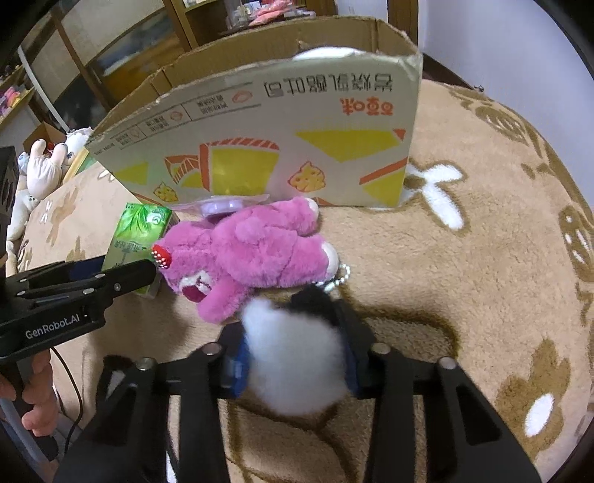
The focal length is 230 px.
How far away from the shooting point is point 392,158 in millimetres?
112

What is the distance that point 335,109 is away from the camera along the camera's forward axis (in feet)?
0.297

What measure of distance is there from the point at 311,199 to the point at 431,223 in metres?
0.087

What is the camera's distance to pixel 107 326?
6.16 inches

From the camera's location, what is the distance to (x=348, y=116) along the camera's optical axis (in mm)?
93

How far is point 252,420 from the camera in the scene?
0.357 ft

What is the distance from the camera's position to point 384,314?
124mm

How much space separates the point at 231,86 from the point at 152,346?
0.182m

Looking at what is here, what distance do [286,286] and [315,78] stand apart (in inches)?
4.23

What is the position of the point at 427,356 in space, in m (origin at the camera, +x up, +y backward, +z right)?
(-0.063, -0.105, 0.075)

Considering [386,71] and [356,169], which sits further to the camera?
[356,169]

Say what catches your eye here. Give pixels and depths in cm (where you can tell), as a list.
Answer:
- pink plush bear [252,252]: 11.6 cm
- white fluffy toy [293,356]

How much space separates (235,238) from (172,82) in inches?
9.28

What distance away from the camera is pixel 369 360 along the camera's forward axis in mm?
73

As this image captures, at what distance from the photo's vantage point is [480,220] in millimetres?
129

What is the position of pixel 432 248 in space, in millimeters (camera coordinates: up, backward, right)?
(-1, -133, 90)

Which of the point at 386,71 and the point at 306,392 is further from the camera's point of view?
the point at 306,392

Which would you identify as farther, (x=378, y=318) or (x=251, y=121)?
(x=378, y=318)
